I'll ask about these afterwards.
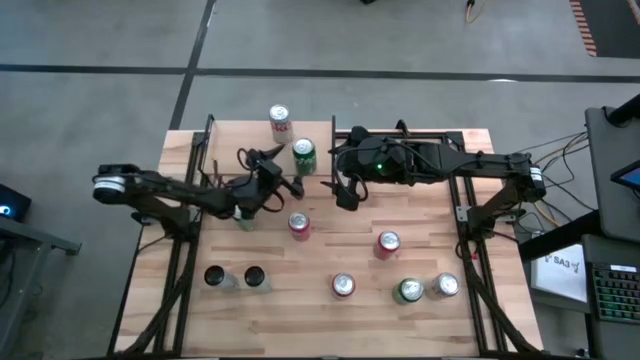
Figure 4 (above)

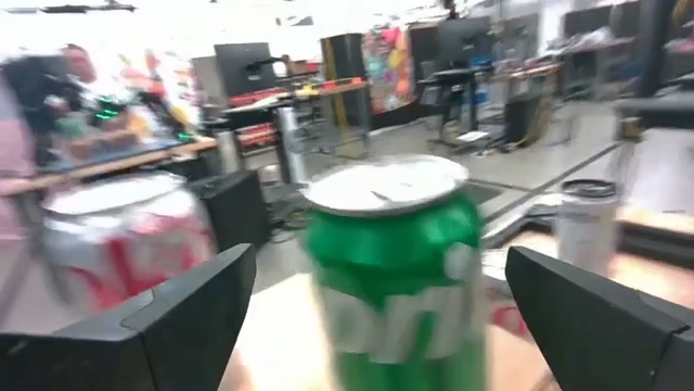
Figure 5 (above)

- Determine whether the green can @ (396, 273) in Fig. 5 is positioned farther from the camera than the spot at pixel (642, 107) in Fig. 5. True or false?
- False
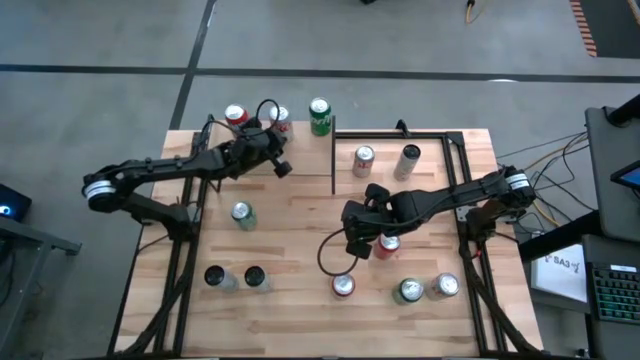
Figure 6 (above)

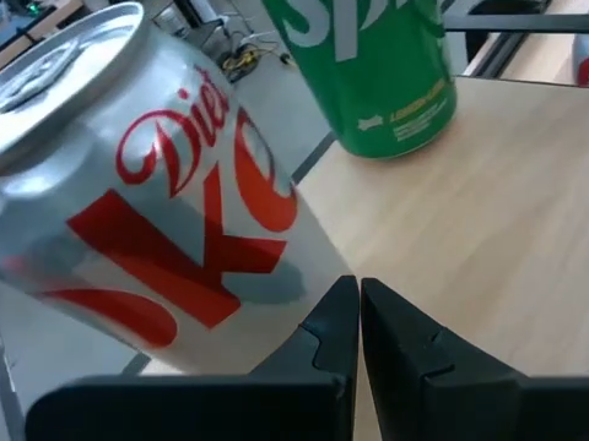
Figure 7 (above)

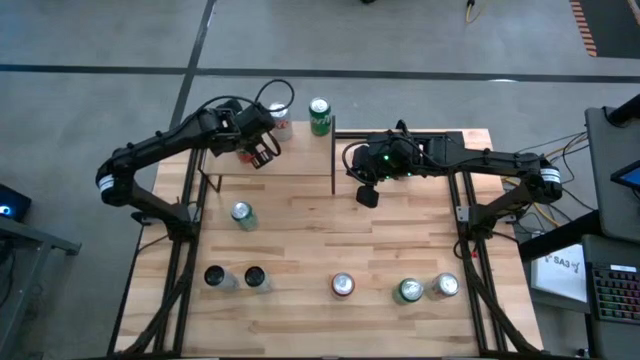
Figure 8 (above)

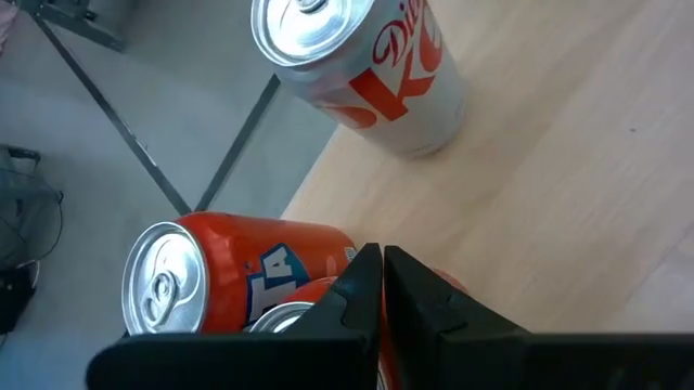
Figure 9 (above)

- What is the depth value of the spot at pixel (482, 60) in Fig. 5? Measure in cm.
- 393.4 centimetres
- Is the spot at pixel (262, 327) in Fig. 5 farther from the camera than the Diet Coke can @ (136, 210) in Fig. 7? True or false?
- True
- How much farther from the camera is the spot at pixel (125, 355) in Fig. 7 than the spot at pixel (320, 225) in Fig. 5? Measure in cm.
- 147.6 centimetres
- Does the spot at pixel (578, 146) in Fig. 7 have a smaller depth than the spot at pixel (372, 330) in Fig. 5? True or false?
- False
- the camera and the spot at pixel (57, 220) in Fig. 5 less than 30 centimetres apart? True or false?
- True
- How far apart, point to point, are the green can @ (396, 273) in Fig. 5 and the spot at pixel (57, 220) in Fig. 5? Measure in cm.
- 14.8 centimetres
